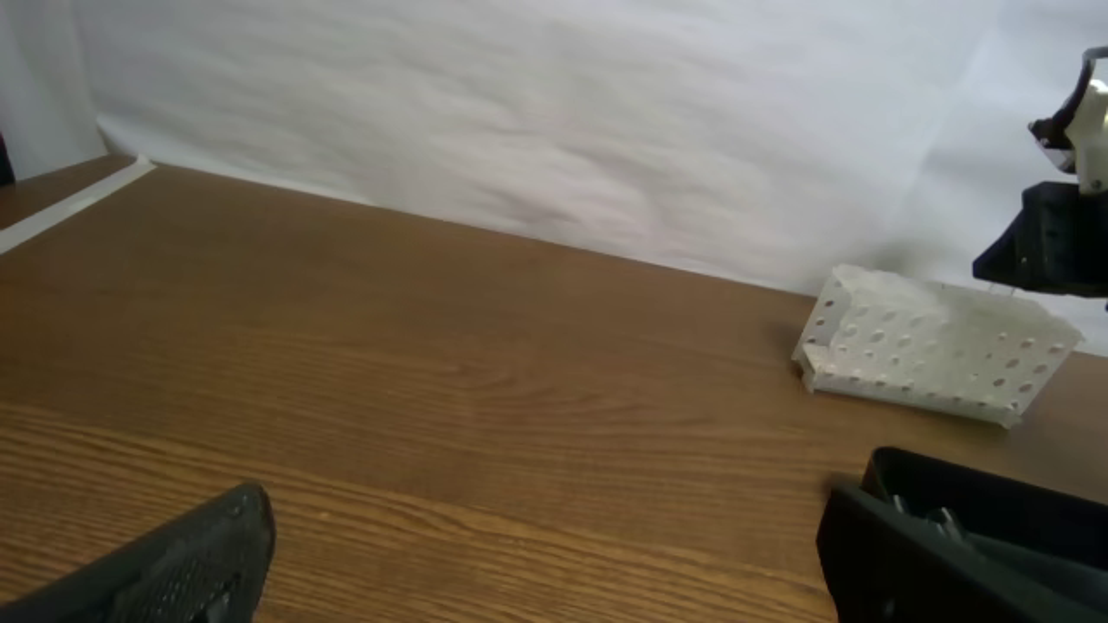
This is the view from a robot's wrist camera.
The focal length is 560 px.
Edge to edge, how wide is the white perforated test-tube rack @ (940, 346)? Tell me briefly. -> Looks like 10.1 centimetres.
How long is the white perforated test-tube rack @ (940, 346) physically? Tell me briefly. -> I'd put the white perforated test-tube rack @ (940, 346) at 19.0 centimetres.
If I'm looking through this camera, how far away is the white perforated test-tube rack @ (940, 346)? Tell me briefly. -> 43.8 centimetres from the camera.
